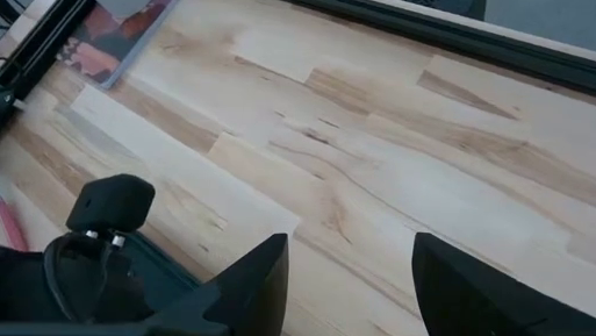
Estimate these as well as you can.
Estimate the distance from the camera to the spot at pixel (360, 4). In cm, please. Format: JSON

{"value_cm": 44.1}

Estimate how far from the lens the spot at pixel (430, 86) is. In cm, please. Format: JSON

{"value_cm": 38.3}

At what distance from the camera does the spot at pixel (60, 190) appear? In cm, please. Format: JSON

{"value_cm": 50.8}

What distance is the spot at pixel (242, 52) from the camera at? In cm, please. Format: JSON

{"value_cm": 49.6}

For this image, determine the depth of the spot at pixel (546, 300). In cm, please. Format: JSON

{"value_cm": 6.3}

distance the spot at pixel (242, 52) and the spot at pixel (60, 190)
In cm, please. Format: JSON

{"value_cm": 29.9}

is the spot at pixel (51, 49) nearer to camera compared to the spot at pixel (439, 144)
Format: JSON

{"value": false}

